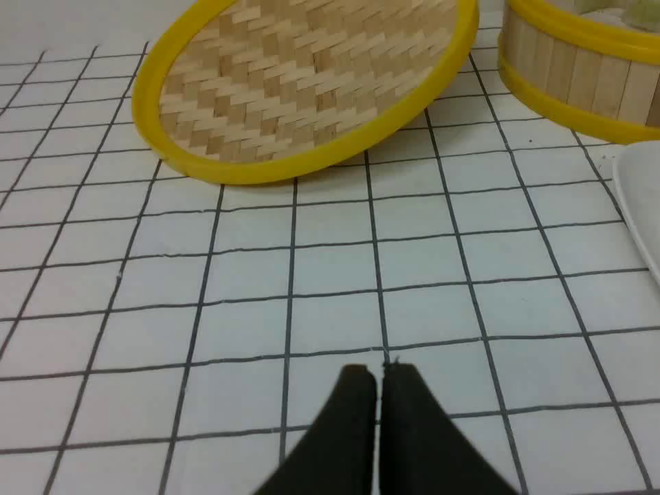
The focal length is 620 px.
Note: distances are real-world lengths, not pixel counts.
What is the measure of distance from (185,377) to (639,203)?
25.6 centimetres

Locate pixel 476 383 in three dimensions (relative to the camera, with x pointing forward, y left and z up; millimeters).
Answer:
(274, -65, -61)

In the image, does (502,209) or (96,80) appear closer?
(502,209)

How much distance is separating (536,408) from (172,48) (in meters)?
0.391

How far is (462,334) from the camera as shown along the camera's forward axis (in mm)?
296

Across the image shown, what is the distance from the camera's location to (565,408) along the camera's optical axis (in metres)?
0.261

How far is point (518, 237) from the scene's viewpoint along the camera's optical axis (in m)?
0.345

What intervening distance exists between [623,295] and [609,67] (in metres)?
0.155

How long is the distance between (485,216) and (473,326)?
0.086m

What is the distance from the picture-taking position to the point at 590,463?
241mm

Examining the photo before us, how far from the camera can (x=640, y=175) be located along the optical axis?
0.349 metres

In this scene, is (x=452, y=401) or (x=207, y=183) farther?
(x=207, y=183)

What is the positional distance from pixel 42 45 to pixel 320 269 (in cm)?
41.3

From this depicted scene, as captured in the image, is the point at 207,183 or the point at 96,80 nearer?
the point at 207,183

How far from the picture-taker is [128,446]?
26.9 centimetres

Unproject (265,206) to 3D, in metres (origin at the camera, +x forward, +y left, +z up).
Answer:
(0.386, 0.040, 0.025)

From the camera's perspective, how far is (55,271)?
1.176ft

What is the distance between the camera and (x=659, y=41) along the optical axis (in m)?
0.353

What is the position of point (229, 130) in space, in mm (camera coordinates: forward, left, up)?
(440, 70, 82)

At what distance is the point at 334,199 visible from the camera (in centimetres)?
38.6

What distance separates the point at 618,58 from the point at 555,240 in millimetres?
124

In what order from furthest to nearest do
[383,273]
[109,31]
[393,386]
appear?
[109,31] > [383,273] > [393,386]

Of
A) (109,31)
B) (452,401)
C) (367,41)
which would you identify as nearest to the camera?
(452,401)
